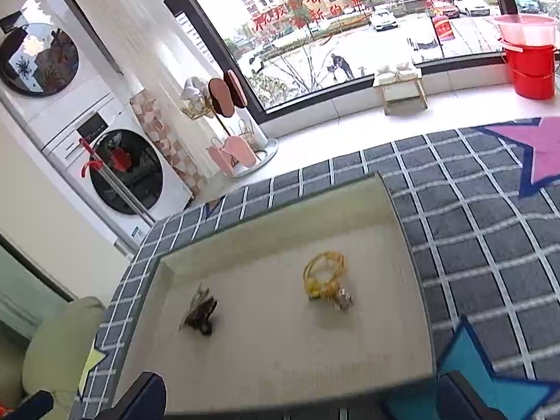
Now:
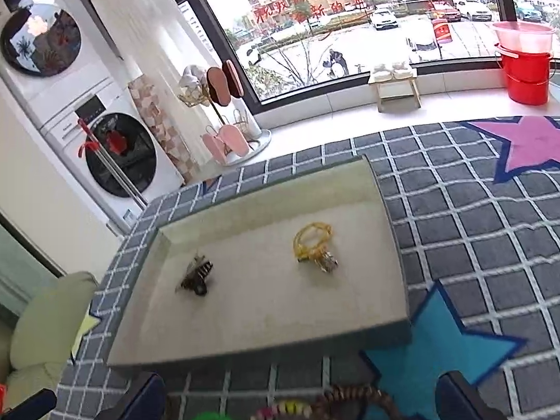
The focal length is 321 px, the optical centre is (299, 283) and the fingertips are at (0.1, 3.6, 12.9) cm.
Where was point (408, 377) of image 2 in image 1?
out of view
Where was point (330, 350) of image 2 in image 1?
[347, 401]
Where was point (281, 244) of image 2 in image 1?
[291, 276]
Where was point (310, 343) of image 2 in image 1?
[325, 393]
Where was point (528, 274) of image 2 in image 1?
out of view
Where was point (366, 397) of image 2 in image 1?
out of view
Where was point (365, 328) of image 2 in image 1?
[385, 377]
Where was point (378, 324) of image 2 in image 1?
[400, 372]
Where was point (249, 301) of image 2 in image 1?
[258, 343]
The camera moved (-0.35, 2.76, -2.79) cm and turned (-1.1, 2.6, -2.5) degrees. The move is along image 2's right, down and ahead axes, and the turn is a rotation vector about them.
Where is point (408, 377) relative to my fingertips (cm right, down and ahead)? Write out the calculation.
In image 1: out of view, so can't triangulate
Depth ≈ 20.3 cm
Right of the camera ≈ 7.4 cm
Down from the camera ≈ 6.3 cm
Offset = (right, down, depth) - fingertips = (7.4, 6.3, 20.3) - (0.1, 3.6, 12.9) = (7.3, 2.7, 7.4) cm
Between the fingers? no
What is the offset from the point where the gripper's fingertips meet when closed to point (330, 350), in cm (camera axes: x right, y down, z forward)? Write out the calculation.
In image 1: (347, 401)
Lens distortion: too large to triangulate
Depth ≈ 22.4 cm
Right of the camera = (x - centre x) * depth / focal length = (330 - 299) * 22.4 / 321 = 2.2 cm
Down from the camera = (y - centre y) * depth / focal length = (350 - 283) * 22.4 / 321 = 4.7 cm
Offset = (right, down, depth) - fingertips = (2.2, 4.7, 22.4) - (0.1, 3.6, 12.9) = (2.1, 1.1, 9.5) cm
Between the fingers? no
